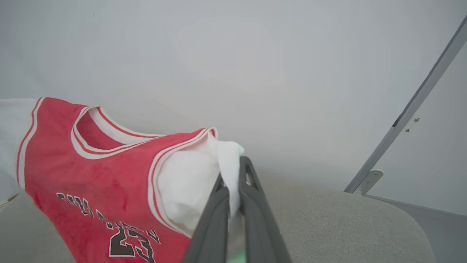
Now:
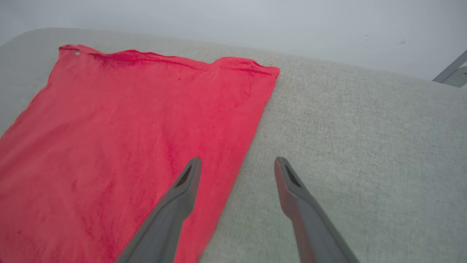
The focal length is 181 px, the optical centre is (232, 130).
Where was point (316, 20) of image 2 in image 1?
[269, 145]
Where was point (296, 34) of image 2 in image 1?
[259, 150]
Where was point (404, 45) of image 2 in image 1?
[321, 158]
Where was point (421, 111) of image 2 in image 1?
[319, 206]
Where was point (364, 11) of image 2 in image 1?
[293, 143]
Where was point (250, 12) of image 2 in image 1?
[231, 139]
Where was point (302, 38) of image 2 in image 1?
[263, 152]
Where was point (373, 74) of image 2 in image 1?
[296, 184]
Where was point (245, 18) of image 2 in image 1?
[228, 141]
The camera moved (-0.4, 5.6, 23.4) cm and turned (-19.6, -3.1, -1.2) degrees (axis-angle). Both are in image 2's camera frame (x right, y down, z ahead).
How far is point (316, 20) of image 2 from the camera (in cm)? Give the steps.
Same point in image 1: (269, 145)
Lens distortion: small
Corrected for the turn = (269, 145) rotated by (19.6, 3.1, 1.2) degrees = (281, 83)
Disparity in y = 83 − 20 = 63 px
Pixels from centre = 83 − 130 = -47 px
Depth = (focal length × move down − pixels from centre × move ahead) ÷ disparity = (181 × 5.6 − (-47) × 23.4) ÷ 63 = (1013.6 − (-1099.8)) ÷ 63 = 2113.4 ÷ 63 = 33.5 cm
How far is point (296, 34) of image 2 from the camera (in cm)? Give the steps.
Same point in image 1: (259, 150)
Lens distortion: small
Corrected for the turn = (259, 150) rotated by (19.6, 3.1, 1.2) degrees = (270, 88)
Disparity in y = 88 − 34 = 54 px
Pixels from centre = 88 − 130 = -42 px
Depth = (focal length × move down − pixels from centre × move ahead) ÷ disparity = (181 × 5.6 − (-42) × 23.4) ÷ 54 = (1013.6 − (-982.8)) ÷ 54 = 1996.4 ÷ 54 = 37.0 cm
